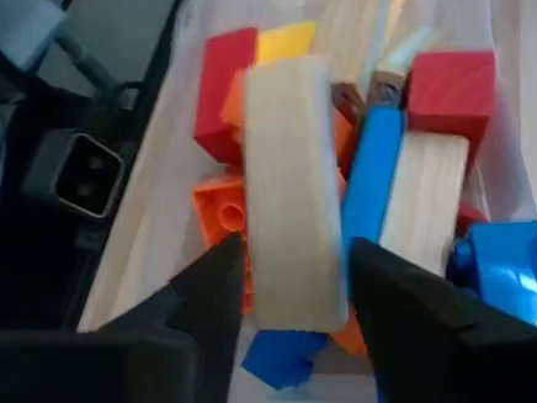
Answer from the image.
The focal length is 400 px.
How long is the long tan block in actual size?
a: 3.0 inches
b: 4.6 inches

a

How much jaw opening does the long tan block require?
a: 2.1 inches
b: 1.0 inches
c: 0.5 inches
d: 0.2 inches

b

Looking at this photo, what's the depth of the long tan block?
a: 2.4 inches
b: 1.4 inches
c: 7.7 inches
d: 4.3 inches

d

